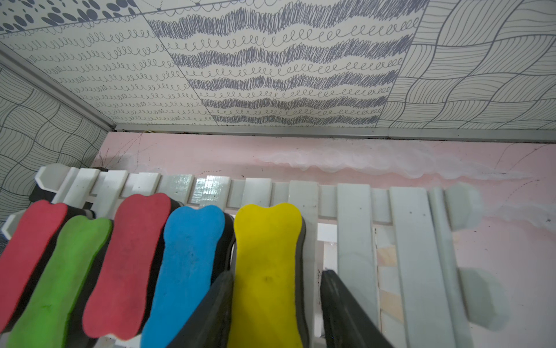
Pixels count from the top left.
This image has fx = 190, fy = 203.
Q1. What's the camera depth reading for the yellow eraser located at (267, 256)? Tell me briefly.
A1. Estimated at 94 millimetres.

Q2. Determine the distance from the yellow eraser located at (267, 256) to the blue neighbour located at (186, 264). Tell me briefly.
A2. ~45 millimetres

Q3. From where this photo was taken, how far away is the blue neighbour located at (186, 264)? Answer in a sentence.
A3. Its depth is about 103 millimetres.

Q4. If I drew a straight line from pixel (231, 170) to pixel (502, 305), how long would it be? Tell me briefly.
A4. roughly 444 millimetres

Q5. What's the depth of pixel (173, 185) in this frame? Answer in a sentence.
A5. It's about 147 millimetres away.

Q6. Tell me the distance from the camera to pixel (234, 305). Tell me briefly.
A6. Roughly 86 millimetres.

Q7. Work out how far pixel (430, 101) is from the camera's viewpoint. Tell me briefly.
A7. Approximately 372 millimetres.

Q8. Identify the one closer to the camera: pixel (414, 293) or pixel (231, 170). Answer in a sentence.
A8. Pixel (414, 293) is the nearer one.

